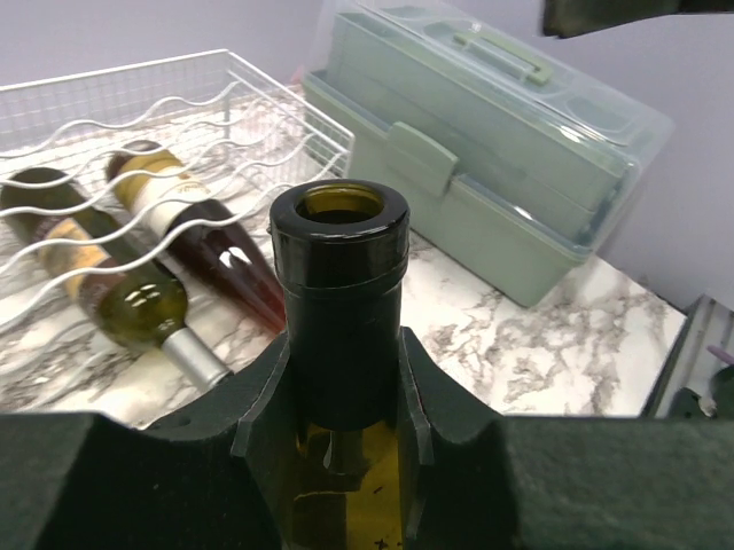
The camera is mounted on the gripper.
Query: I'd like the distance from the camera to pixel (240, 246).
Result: About 16.7 inches.
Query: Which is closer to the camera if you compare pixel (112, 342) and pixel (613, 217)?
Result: Pixel (112, 342), it seems.
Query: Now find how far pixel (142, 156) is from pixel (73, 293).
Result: 6.1 inches
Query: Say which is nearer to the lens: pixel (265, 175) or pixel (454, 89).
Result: Pixel (454, 89), by the look of it.
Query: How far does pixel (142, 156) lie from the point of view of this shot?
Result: It's about 17.4 inches away.
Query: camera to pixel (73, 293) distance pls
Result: The camera is 14.3 inches from pixel (73, 293).
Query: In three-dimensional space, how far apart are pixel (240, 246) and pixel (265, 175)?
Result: Roughly 8.4 inches in a straight line.
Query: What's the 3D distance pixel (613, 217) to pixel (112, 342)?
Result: Roughly 19.2 inches in a straight line.
